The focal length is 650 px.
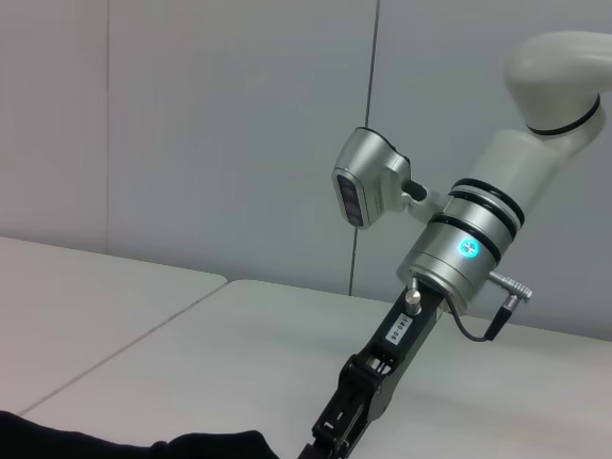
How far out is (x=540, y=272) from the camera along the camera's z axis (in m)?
0.836

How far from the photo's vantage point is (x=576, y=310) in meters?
0.832

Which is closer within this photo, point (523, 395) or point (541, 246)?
point (523, 395)

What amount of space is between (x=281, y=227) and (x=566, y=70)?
506 millimetres

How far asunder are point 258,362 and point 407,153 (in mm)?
355

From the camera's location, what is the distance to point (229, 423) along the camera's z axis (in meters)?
0.539

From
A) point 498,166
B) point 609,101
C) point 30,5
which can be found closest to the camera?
point 498,166

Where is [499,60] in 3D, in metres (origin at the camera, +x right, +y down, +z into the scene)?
(0.237, -0.208, 0.799)

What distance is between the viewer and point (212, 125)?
914 millimetres

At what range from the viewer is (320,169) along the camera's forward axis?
0.887m

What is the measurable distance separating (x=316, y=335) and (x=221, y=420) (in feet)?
0.706

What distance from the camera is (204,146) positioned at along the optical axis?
0.923 metres

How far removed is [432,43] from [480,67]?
67 mm

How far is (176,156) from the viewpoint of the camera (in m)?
0.938

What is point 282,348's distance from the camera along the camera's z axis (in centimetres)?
69.5

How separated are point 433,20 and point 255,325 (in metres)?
0.433

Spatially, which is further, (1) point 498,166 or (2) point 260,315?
(2) point 260,315

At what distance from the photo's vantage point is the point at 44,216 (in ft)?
3.331

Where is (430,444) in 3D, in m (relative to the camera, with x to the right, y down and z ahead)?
(0.101, 0.175, 0.532)

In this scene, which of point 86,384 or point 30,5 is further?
point 30,5

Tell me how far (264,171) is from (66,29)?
1.152 feet

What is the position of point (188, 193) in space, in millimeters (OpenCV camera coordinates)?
(-171, -53, 946)

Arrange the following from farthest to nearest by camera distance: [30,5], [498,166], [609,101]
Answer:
[30,5], [609,101], [498,166]
